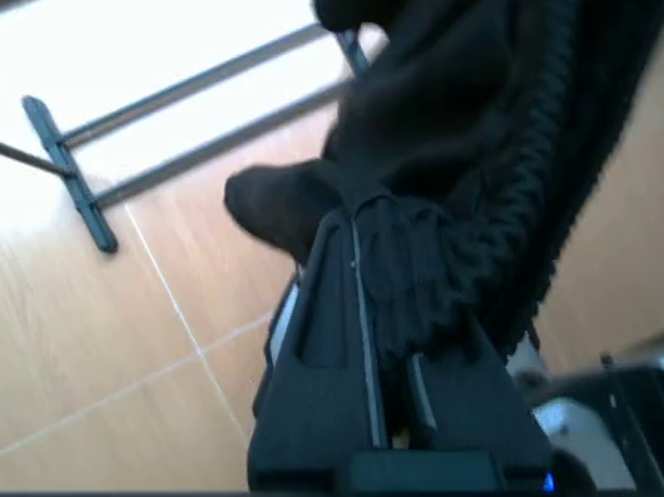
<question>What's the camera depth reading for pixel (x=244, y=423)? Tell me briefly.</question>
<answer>Along the camera's viewing axis, pixel (x=244, y=423) is 46.1 in out.</answer>
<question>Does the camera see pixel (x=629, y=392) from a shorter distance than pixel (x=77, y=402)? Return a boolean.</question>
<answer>True</answer>
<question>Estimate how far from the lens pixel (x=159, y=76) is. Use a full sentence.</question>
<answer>The distance between the camera and pixel (x=159, y=76) comes out to 45.4 in.</answer>
